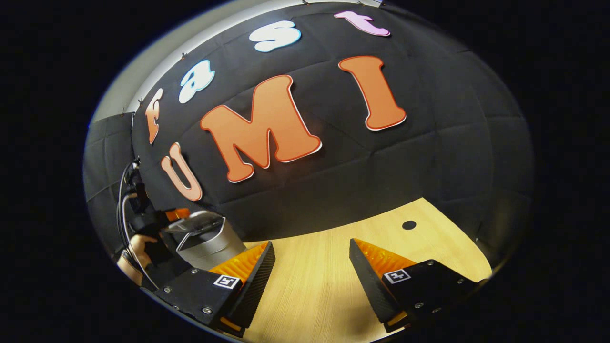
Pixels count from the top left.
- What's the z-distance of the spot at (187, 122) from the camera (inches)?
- 18.2 in
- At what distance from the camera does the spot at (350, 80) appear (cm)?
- 39.5 cm
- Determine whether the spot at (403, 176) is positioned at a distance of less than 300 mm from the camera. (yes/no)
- No
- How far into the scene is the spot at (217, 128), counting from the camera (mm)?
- 467 mm
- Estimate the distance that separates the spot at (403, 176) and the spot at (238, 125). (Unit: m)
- 0.638 m
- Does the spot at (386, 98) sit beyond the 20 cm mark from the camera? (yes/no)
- Yes
